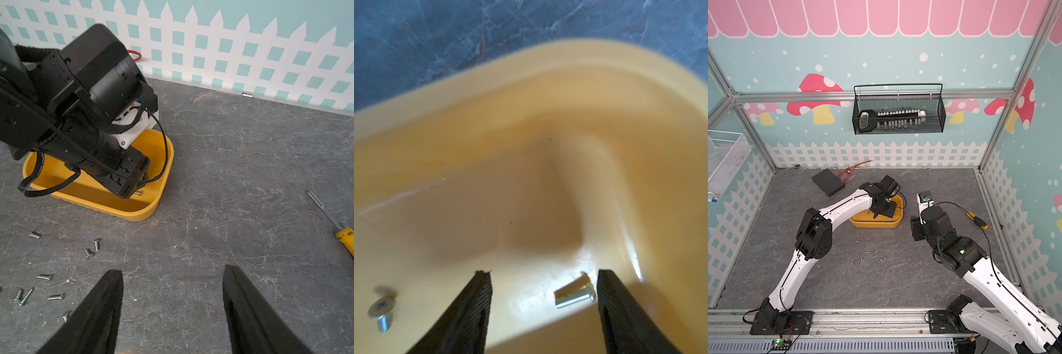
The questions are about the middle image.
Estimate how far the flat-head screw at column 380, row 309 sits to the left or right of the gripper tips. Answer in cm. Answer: 8.7 cm left.
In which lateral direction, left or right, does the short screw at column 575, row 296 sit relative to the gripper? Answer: Right.
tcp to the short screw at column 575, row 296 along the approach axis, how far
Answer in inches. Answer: Around 0.4 in.
